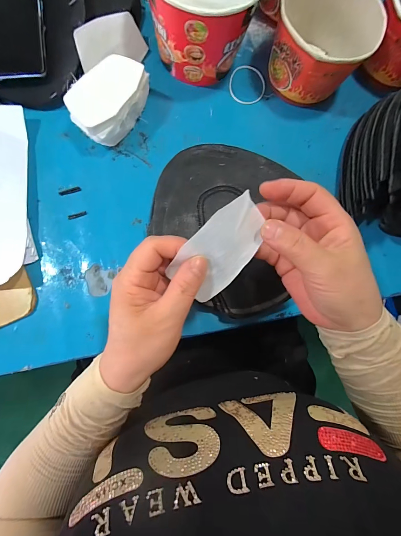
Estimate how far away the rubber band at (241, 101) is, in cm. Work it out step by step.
Edges: (246, 64), (246, 105)
Actual size ≈ 5.5 cm
Apparent size = 105 − 64 = 41 px
Focal length ≈ 270 px
Distance = focal length × actual size ÷ apparent size = 270 × 5.5 ÷ 41 = 36.2 cm
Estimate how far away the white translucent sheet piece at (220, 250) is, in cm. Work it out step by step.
Edges: (166, 277), (250, 193)
Actual size ≈ 9.3 cm
Apparent size = √((250 − 166)² + (277 − 193)²) = 119 px
Distance = focal length × actual size ÷ apparent size = 270 × 9.3 ÷ 119 = 21.1 cm
